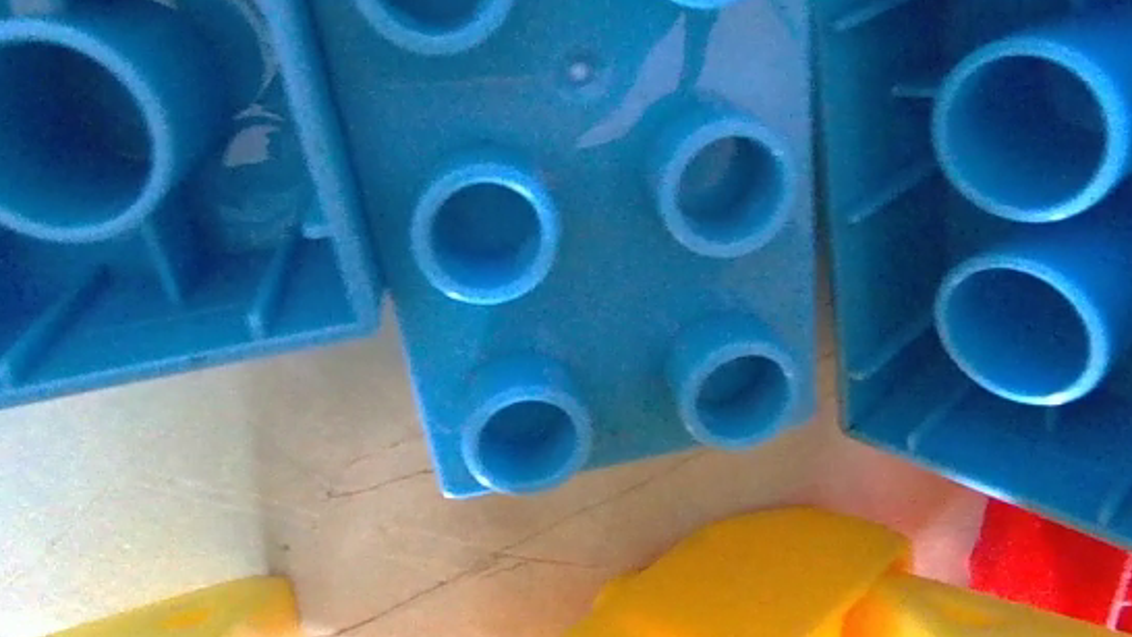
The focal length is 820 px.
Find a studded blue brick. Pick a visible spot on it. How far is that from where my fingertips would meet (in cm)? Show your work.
Where the fingertips would meet: at (571, 615), depth ≈ 9.3 cm
Studded blue brick: at (598, 160), depth ≈ 5.2 cm
Ahead = object depth - fingertip depth = 5.2 - 9.3 = -4.1 cm
Right of the fingertips ≈ 0.1 cm
Down from the fingertips ≈ -4.5 cm
Straight-line distance = sqrt(ahead^2 + right^2 + down^2) = sqrt((-4.1)^2 + 0.1^2 + (-4.5)^2) = 6.1 cm
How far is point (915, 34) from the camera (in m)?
0.065
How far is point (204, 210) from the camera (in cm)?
6.3
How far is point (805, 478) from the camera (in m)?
0.094
